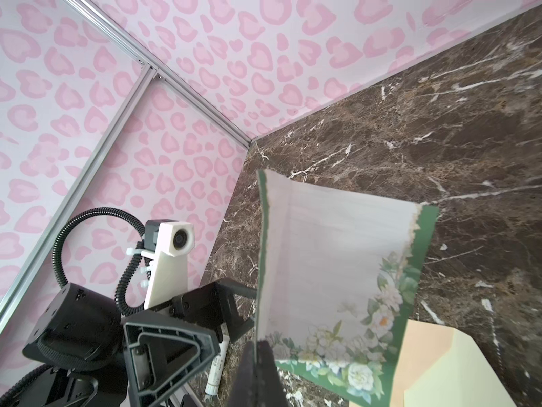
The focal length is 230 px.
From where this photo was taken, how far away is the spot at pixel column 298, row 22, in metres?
0.496 metres
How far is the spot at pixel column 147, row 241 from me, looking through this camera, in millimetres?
237 millimetres
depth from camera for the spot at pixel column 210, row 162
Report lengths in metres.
0.829 metres
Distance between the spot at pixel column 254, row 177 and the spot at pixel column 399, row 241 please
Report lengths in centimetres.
61.3 centimetres
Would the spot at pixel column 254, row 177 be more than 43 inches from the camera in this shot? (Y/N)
N
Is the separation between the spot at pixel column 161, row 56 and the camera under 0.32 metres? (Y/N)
N
